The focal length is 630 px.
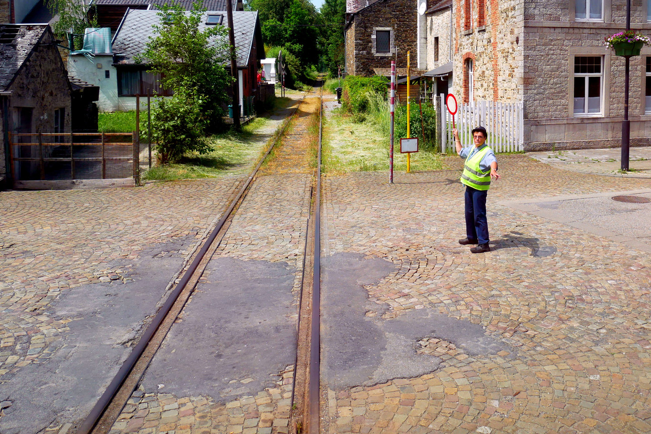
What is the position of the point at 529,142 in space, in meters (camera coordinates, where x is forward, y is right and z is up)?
(18.67, 6.05, 2.22)

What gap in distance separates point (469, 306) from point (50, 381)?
3802 millimetres

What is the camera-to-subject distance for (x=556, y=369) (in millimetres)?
4758

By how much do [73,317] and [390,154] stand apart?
883cm

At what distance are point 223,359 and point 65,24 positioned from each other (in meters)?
38.8

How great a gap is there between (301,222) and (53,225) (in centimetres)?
406

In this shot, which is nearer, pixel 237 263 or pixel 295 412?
pixel 295 412

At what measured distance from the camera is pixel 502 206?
11008 millimetres

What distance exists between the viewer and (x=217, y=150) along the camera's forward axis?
2027cm

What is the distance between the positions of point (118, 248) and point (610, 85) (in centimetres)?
1604

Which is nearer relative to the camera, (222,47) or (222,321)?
(222,321)

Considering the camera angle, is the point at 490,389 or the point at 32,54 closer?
the point at 490,389

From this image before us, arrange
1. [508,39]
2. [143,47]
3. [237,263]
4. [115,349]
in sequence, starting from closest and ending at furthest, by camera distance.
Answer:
[115,349] → [237,263] → [508,39] → [143,47]

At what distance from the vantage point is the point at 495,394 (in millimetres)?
4387

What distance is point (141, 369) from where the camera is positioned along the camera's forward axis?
502cm

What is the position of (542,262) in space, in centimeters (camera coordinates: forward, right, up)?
(756, 261, -55)

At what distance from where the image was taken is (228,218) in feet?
34.9

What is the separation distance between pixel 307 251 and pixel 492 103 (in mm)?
11935

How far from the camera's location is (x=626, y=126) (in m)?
14.6

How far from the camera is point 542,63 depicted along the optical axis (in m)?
18.6

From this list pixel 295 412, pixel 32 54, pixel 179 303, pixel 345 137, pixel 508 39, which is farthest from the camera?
pixel 345 137

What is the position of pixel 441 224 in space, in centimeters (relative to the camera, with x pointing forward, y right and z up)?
(975, 179, -12)

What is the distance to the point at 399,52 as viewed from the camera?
144 feet
